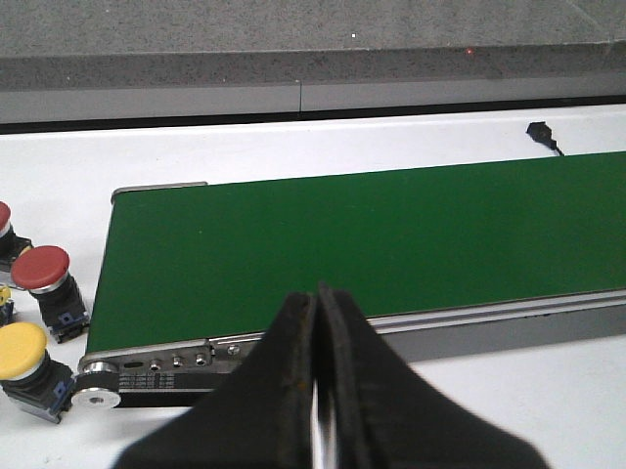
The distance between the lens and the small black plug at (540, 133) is 59 cm.
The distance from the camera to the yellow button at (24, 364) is 29 cm.
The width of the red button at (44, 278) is 4 cm.
